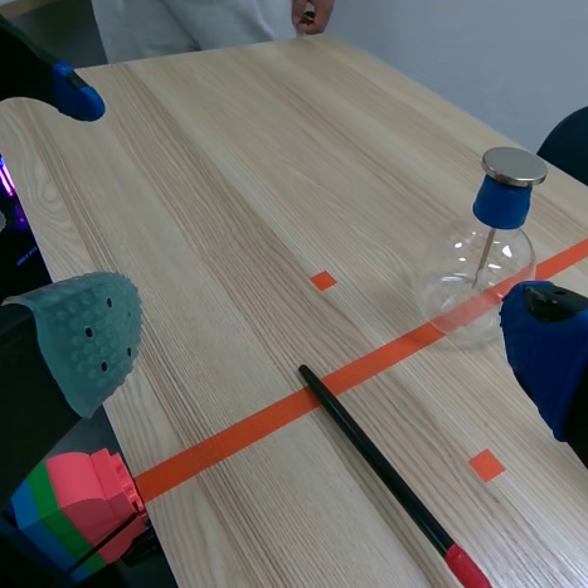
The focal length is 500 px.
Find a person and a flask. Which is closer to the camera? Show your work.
Person: at (195, 9), depth ≈ 87.5 cm
Flask: at (482, 256), depth ≈ 38.0 cm
Compare the depths: 38.0 < 87.5
Closer: flask
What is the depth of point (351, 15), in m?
1.002
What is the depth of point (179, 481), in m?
0.322
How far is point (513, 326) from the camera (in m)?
0.112
